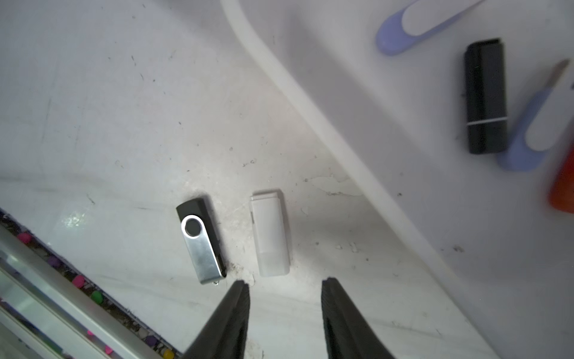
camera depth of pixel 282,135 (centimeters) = 13.2
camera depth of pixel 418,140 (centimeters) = 12.3
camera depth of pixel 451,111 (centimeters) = 12.0
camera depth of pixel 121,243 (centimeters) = 14.9
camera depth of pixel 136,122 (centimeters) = 13.9
